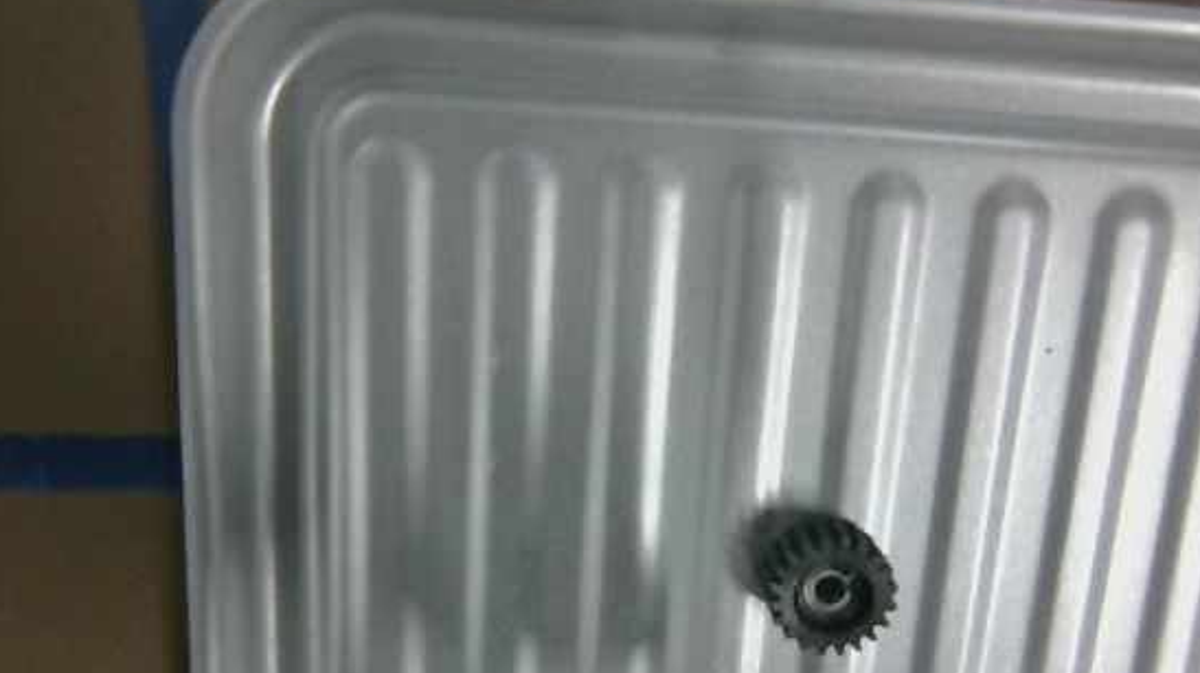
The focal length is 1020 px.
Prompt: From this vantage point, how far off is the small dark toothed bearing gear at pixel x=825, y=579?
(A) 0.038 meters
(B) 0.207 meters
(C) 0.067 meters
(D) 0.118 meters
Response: (B) 0.207 meters

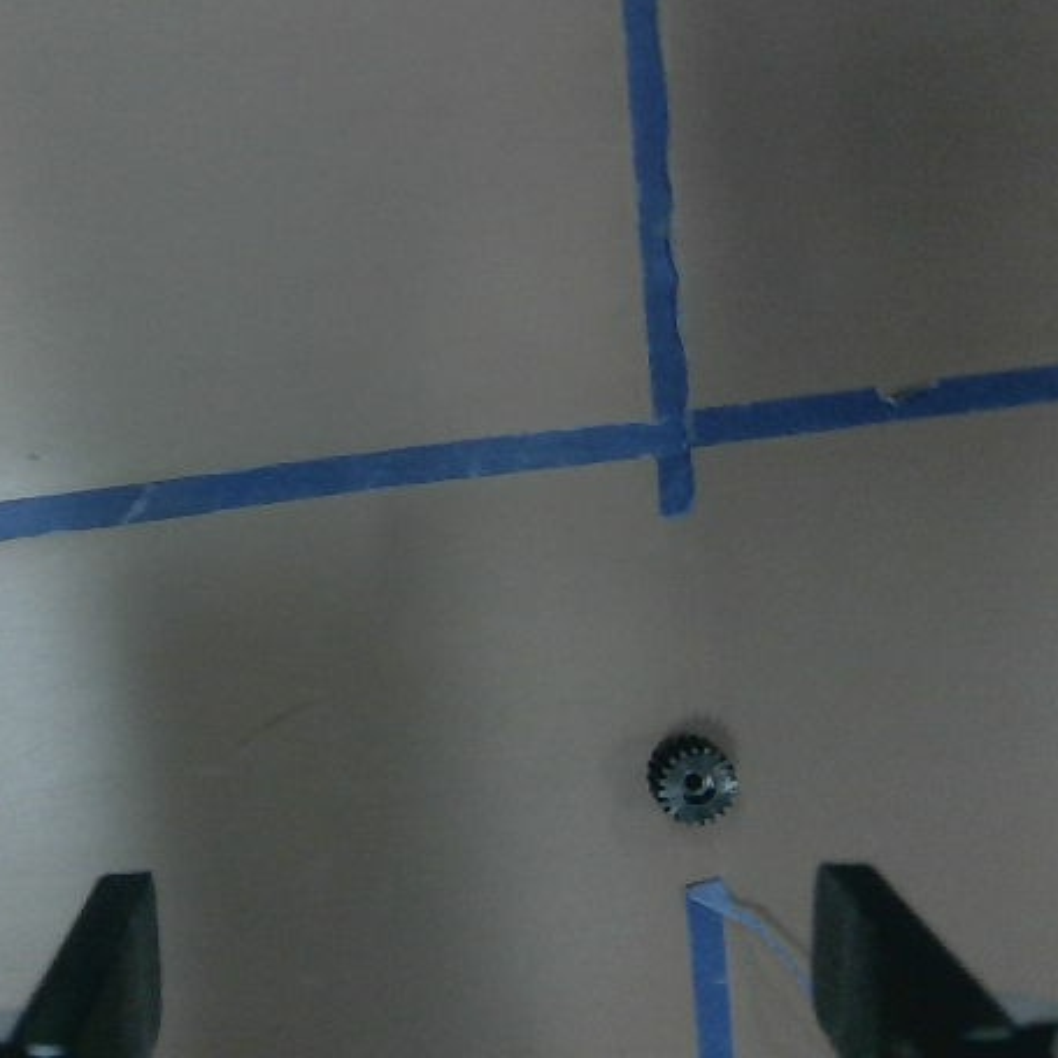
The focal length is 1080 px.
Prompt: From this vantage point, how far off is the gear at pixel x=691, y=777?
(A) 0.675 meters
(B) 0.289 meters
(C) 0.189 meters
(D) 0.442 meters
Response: (B) 0.289 meters

